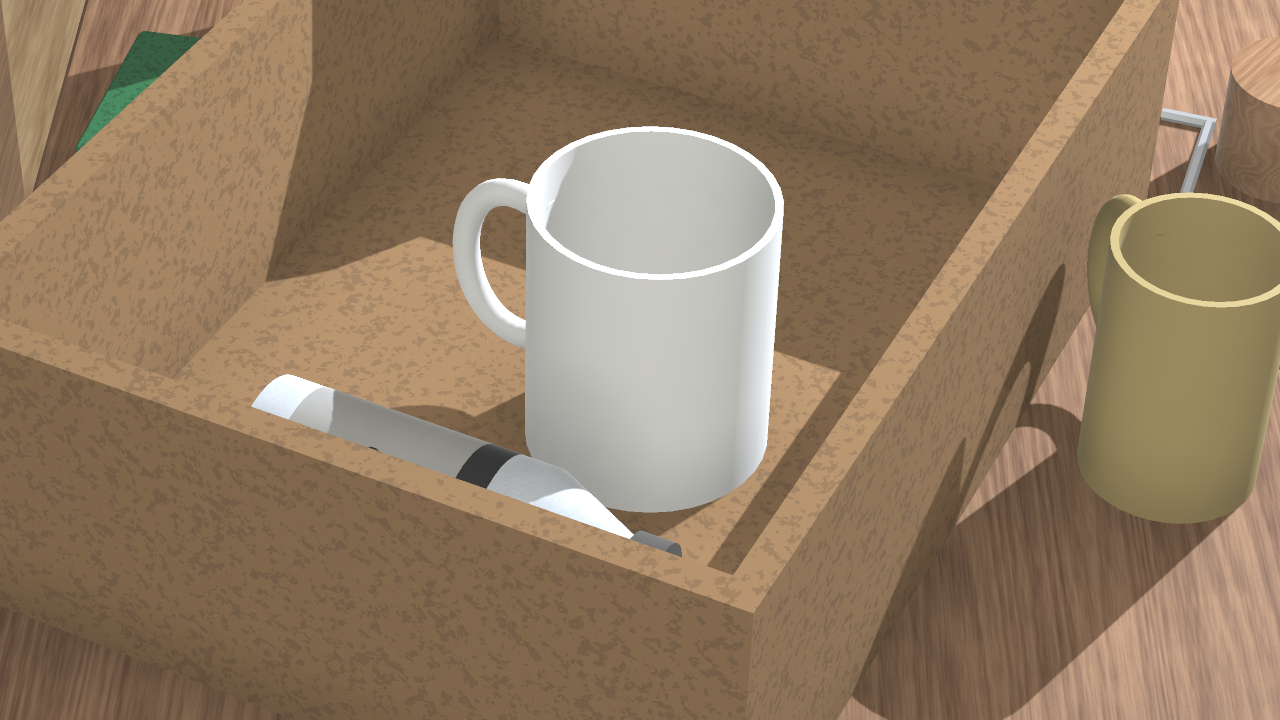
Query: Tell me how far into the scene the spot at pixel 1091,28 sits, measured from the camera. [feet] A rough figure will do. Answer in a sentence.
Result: The depth of the spot at pixel 1091,28 is 4 ft.
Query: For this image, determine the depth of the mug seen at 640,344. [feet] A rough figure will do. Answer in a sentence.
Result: From the look of it, the mug seen at 640,344 is 4 ft from the camera.
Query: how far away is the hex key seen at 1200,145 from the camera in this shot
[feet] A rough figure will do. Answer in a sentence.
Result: From where the picture was taken, the hex key seen at 1200,145 is about 4 ft away.
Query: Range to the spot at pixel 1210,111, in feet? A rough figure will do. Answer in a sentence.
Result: The picture puts the spot at pixel 1210,111 at a depth of 4 ft.
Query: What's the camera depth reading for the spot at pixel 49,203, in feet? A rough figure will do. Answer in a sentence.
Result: The estimated depth of the spot at pixel 49,203 from the camera is 3 ft.
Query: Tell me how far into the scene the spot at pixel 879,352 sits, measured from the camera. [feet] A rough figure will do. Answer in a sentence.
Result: From the viewpoint of this photo, the spot at pixel 879,352 is 4 ft away.
